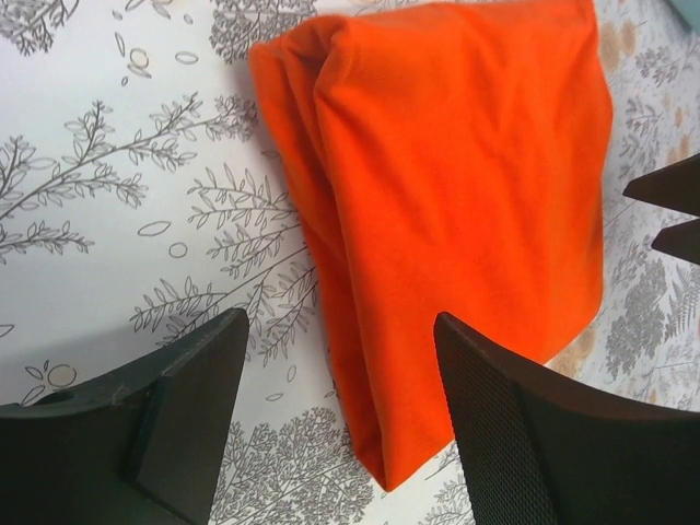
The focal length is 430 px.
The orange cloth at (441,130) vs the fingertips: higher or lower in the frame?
higher
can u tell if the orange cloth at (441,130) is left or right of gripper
right
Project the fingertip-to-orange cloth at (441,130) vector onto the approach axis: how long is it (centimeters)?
about 8.5 cm
